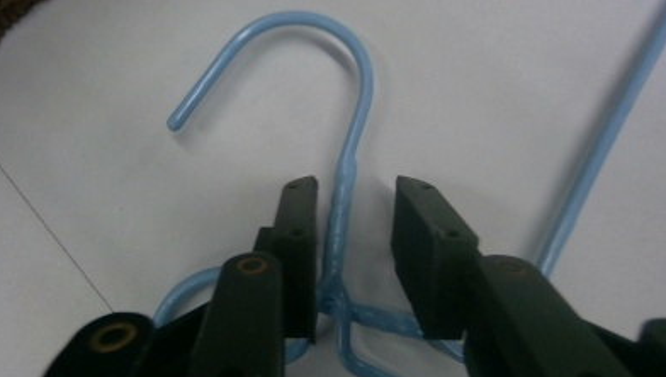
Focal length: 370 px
Question: How far is point (636, 177) to point (197, 141)? (Unit: centimeters) Return JSON.
Answer: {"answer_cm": 13.6}

Question: Less than 20 cm between the lens and point (586, 151)? Return JSON.
Answer: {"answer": true}

Question: Which of point (425, 275) and point (197, 141) is at the greater distance from the camera? Return JSON.
Answer: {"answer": "point (197, 141)"}

Question: Roughly how far is point (342, 163) from point (654, 136) in the actual scene? (Unit: centimeters) Return JSON.
Answer: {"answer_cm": 9.7}

Question: Does point (342, 163) fall at a range of less than 5.8 cm from the camera? Return JSON.
Answer: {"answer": false}

